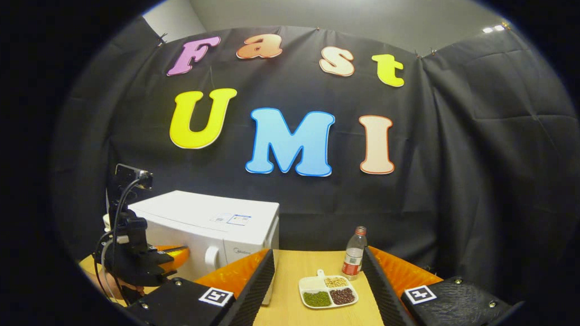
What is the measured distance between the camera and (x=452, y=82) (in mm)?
543

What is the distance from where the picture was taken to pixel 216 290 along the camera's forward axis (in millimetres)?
65

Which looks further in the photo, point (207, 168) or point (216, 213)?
point (207, 168)

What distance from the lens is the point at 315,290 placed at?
367 millimetres

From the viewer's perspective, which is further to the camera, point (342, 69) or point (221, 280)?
point (342, 69)

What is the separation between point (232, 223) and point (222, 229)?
47mm

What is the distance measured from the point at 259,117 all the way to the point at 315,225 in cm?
54.8

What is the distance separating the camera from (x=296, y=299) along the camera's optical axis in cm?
34.4

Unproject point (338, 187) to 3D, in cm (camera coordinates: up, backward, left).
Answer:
(-11.3, -69.5, -19.2)

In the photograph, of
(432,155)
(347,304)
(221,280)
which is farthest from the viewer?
(432,155)

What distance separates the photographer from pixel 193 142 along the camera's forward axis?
2.272ft

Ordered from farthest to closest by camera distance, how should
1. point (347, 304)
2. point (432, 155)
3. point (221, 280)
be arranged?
1. point (432, 155)
2. point (347, 304)
3. point (221, 280)

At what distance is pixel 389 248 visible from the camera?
65.7 cm

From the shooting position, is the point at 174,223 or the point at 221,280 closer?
the point at 221,280

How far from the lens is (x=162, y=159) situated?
0.686 metres

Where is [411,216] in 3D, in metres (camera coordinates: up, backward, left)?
(-0.279, -0.663, -0.562)

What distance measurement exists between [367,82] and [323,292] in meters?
0.974

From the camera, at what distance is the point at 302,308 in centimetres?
30.8

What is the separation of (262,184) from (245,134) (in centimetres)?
23.4

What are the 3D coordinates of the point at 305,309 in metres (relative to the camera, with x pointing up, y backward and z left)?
(-0.410, -0.303, -0.018)

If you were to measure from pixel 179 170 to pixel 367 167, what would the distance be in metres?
0.813

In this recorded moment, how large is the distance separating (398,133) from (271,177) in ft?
2.005

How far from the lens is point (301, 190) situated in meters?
0.695
